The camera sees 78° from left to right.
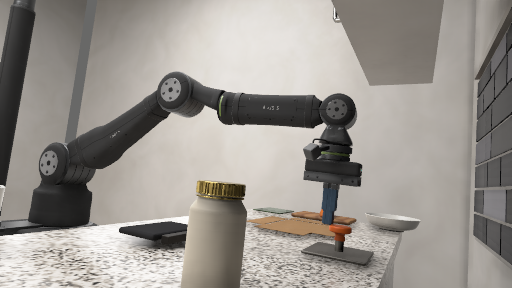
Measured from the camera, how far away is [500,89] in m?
0.799

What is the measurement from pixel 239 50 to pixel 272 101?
1745mm

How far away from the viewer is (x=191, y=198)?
2.350m

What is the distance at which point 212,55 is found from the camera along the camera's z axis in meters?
2.440

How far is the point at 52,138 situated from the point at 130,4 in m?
1.512

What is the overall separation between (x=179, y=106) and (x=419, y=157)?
1.429 m

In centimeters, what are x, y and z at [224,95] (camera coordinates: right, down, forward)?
(-7.4, -11.4, 74.2)

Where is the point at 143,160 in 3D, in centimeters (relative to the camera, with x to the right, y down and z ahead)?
(-93.4, 13.7, 262.2)

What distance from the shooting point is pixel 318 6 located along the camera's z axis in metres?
2.091

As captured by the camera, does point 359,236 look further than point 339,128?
Yes

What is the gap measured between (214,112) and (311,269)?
1940 millimetres

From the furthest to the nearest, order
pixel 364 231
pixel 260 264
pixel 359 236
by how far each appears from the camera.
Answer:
pixel 364 231 > pixel 359 236 > pixel 260 264

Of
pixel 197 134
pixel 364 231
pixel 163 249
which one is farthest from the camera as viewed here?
pixel 197 134

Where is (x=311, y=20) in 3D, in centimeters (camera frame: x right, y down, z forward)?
(36.9, -82.1, 210.1)

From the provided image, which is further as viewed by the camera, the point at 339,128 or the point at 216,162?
the point at 216,162

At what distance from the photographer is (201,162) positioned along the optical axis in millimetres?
2352

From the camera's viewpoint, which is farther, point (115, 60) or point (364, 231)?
point (115, 60)

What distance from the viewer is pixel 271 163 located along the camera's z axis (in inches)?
82.42

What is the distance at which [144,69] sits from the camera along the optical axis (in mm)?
2762

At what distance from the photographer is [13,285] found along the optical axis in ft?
1.110

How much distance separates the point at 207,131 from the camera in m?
2.365

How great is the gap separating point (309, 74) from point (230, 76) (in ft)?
1.995

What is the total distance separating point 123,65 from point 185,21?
749mm
